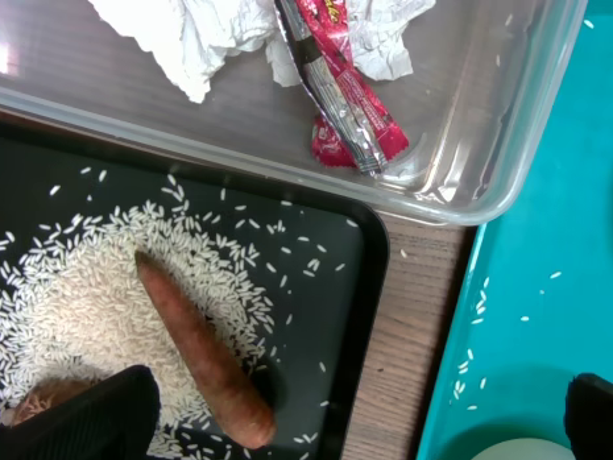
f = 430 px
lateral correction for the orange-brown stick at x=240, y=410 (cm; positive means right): -6.6
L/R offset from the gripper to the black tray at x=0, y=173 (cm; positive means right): -20.1
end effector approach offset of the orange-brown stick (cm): 9.4
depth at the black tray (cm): 23.5
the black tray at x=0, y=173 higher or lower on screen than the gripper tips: higher
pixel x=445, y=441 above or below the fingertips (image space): below
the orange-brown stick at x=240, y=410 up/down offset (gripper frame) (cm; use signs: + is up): -11.1
